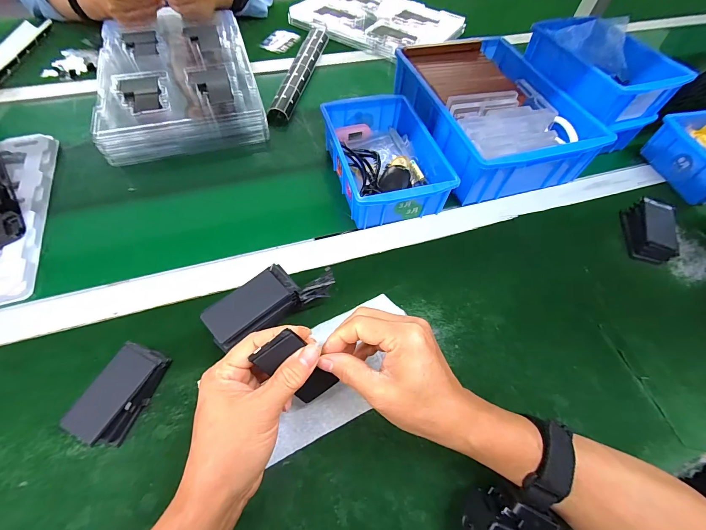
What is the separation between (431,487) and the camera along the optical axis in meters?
0.274

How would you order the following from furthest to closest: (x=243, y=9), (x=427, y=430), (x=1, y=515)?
(x=243, y=9) → (x=1, y=515) → (x=427, y=430)

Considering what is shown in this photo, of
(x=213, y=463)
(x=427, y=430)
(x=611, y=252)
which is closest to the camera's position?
(x=213, y=463)

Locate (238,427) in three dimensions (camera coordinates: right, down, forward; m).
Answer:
(-0.073, 0.104, 0.204)

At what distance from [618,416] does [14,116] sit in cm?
95.7

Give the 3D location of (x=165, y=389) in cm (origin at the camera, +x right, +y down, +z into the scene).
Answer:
(-18.0, 11.9, 30.5)

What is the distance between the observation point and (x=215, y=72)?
518 millimetres

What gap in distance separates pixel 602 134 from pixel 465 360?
35.2 cm

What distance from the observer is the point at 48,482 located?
0.262 meters

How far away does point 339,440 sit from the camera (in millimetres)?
288

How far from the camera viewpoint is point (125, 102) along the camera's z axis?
0.474 meters

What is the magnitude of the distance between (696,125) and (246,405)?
730 mm

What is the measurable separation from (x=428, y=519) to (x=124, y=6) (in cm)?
91.7

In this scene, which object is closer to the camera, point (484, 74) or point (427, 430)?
point (427, 430)

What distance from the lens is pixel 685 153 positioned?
465 millimetres

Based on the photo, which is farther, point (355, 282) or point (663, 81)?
point (663, 81)

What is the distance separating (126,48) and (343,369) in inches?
26.28

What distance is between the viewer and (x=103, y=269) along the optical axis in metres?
0.448

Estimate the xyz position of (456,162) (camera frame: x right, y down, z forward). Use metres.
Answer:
(0.142, -0.140, 0.437)

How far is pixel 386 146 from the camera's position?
48.5cm

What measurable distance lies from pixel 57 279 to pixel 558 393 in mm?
605

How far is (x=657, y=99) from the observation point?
0.448 metres

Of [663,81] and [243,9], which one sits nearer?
[663,81]
